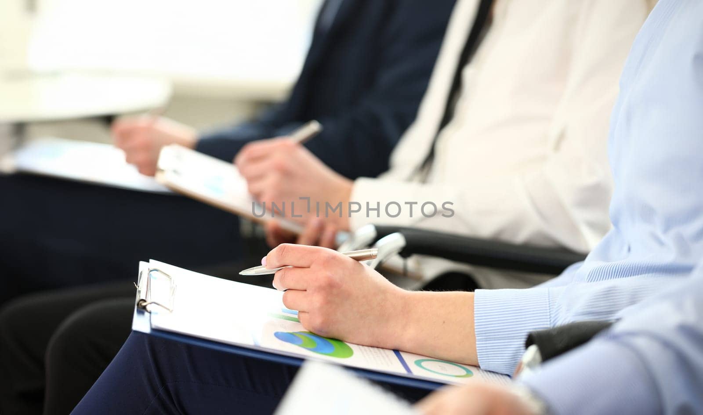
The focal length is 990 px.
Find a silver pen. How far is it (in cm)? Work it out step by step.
Position in the image: (350, 254)
Endpoints: (239, 273), (377, 252)
Apparent size = sqrt((377 - 239)**2 + (273 - 252)**2) = 140 px
Real size ~ 12.4 cm
Depth = focal length * real size / apparent size = 990 * 12.4 / 140 = 87.7 cm
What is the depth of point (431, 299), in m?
0.870
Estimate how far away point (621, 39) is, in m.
1.085
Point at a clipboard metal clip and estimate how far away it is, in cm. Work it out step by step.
Position in the image: (148, 289)
Endpoints: (148, 312), (164, 272)
Apparent size = sqrt((164 - 148)**2 + (312 - 272)**2) = 43 px
Real size ~ 3.4 cm
Depth = focal length * real size / apparent size = 990 * 3.4 / 43 = 78.3 cm
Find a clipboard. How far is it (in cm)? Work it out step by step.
Position in the image: (273, 328)
Endpoints: (138, 291), (506, 381)
Apparent size = sqrt((506 - 138)**2 + (381 - 291)**2) = 379 px
Real size ~ 30.9 cm
Depth = focal length * real size / apparent size = 990 * 30.9 / 379 = 80.7 cm
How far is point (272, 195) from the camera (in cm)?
124.7
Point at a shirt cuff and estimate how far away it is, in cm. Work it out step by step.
Position in the image: (508, 323)
Endpoints: (479, 364), (535, 287)
Apparent size = sqrt((535 - 479)**2 + (364 - 287)**2) = 95 px
Real size ~ 8.2 cm
Depth = focal length * real size / apparent size = 990 * 8.2 / 95 = 85.5 cm
